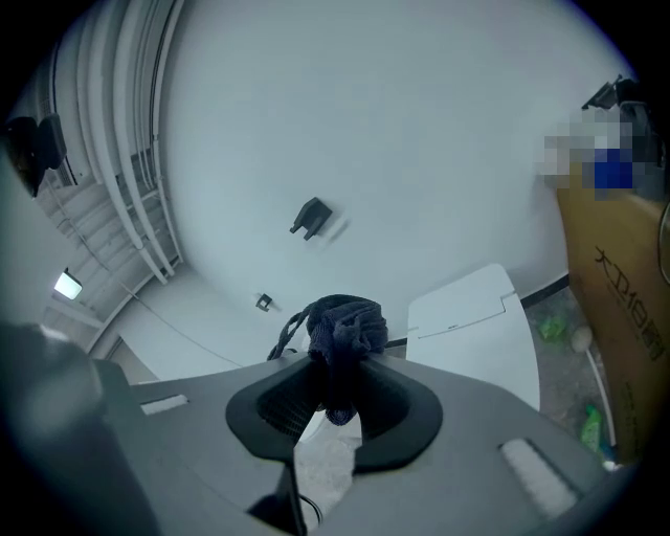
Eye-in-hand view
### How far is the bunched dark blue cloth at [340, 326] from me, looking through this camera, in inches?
3.8 in

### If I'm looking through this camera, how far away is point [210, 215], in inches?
39.3 in

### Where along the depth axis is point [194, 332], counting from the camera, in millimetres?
1745 mm

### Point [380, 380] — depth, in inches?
2.8 in

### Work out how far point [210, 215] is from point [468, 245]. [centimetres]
159.2 cm

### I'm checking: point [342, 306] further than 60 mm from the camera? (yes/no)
Yes

